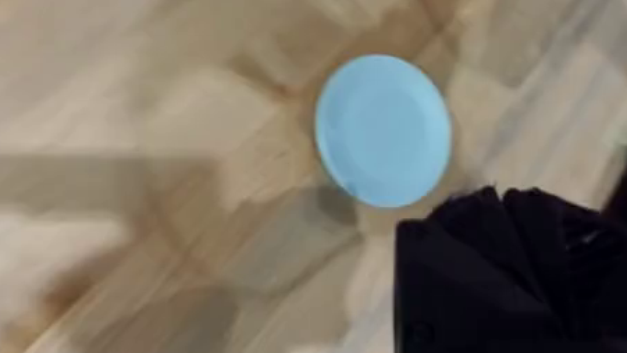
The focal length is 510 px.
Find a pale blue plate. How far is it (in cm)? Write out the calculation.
Pixel: (383, 129)
Opposite edges: (383, 56), (383, 206)
Size in the image = 206 - 56 = 150 px
Physical size ~ 11.3 cm
Distance = focal length * physical size / size in the image = 510 * 11.3 / 150 = 38.4 cm
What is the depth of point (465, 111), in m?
0.427
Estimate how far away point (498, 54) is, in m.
0.455
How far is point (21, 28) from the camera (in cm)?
27.7
